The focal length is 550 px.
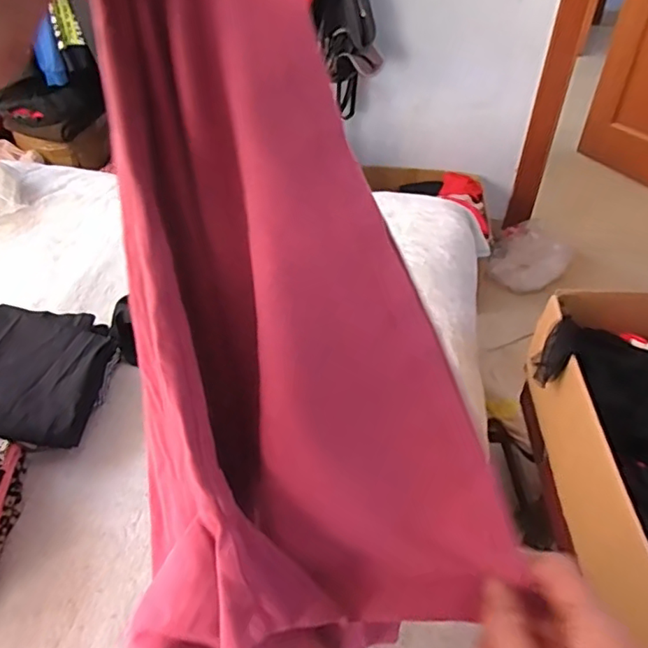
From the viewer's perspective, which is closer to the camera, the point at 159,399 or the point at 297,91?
the point at 297,91

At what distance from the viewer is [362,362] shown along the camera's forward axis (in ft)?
0.981

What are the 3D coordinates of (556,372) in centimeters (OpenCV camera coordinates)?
(28.8, 5.6, 76.7)

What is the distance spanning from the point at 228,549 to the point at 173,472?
0.055 meters

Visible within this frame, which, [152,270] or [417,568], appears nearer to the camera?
[152,270]

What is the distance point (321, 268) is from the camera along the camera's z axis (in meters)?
0.274

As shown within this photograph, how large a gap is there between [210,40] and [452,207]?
95.5 centimetres

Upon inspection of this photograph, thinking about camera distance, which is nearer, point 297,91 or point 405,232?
point 297,91

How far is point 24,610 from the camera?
58.4cm

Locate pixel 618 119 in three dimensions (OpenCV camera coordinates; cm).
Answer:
(107.8, -78.0, 217.6)

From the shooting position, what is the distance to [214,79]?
0.769ft

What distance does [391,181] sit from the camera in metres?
1.877

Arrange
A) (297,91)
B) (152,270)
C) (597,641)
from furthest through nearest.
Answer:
1. (597,641)
2. (152,270)
3. (297,91)

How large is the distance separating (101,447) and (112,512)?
92 mm

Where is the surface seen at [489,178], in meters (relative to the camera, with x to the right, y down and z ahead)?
(0.513, -0.474, 1.816)

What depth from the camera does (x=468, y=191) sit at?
68.65 inches

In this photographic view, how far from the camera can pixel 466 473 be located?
0.326 meters

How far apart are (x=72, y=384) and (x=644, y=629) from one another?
646 millimetres

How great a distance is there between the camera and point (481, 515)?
1.098ft

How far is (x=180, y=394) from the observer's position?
29.6cm

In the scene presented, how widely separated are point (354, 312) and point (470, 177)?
5.351 ft

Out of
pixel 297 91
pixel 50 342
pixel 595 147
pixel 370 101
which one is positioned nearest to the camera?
pixel 297 91

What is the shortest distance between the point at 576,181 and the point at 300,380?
2.257 m
